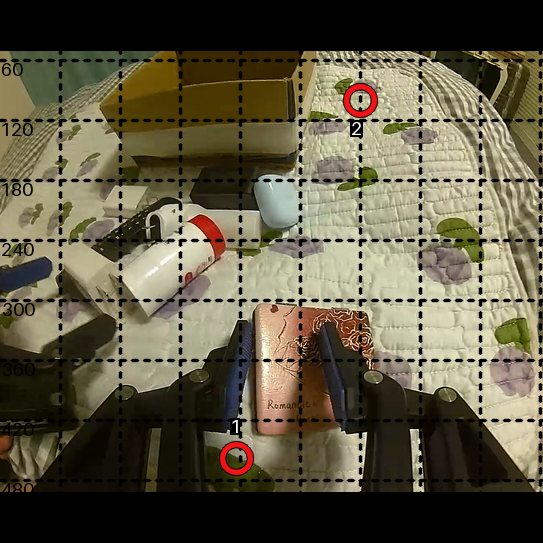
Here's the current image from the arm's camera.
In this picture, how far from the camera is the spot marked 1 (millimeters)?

~93 millimetres

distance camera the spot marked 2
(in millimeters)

~293 millimetres

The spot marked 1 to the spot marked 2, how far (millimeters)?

~416 millimetres

